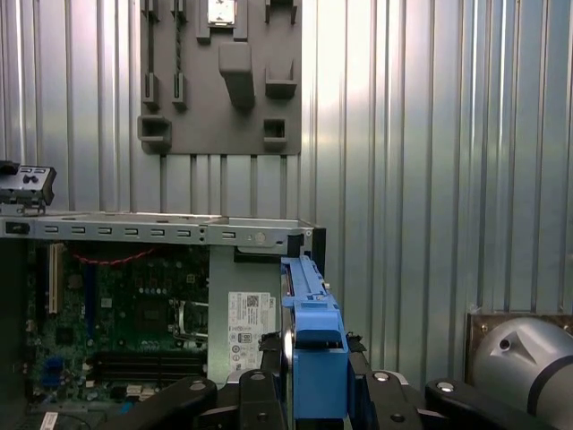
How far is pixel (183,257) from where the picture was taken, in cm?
45.1 cm or so.
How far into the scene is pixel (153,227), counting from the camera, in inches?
Roughly 11.7 in from the viewpoint.
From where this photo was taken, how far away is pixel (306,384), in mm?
132 mm, roughly.
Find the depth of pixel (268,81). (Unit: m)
Looks like 0.423 m.
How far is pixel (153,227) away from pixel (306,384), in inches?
About 8.3 in apart.
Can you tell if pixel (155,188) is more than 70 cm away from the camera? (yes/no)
no
